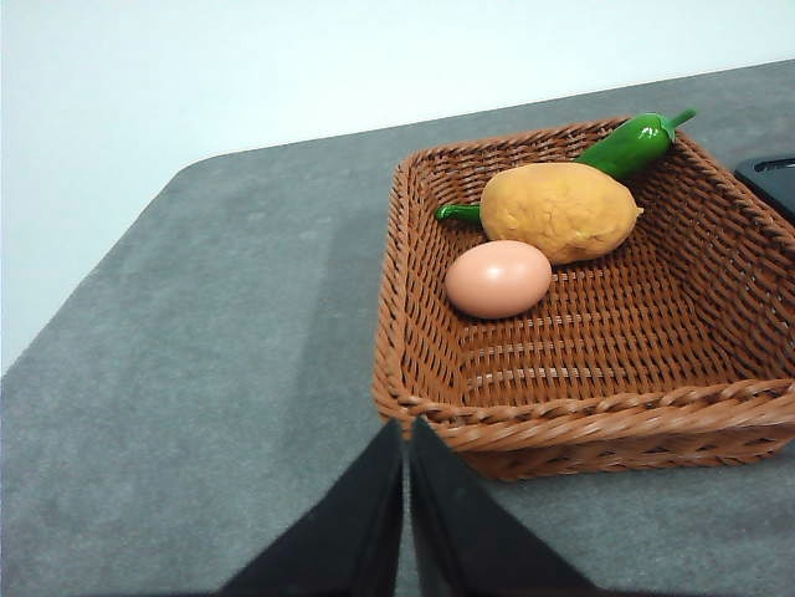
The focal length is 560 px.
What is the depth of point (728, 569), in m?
0.201
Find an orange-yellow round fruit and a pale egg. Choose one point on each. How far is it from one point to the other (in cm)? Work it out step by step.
Orange-yellow round fruit: pixel (559, 212), depth ≈ 32.4 cm
Pale egg: pixel (497, 277), depth ≈ 30.1 cm
Offset in the image plane ≈ 5.5 cm
Depth offset = 32.4 − 30.1 = 2.3 cm
Total distance = √(offset in the image plane² + depth offset²) = √(5.5² + 2.3²) = 6.0 cm
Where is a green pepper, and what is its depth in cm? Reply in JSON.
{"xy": [634, 142], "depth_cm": 36.4}
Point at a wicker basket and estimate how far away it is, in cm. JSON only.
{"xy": [559, 417], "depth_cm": 19.3}
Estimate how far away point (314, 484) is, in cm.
26.2
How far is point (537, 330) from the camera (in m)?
0.311
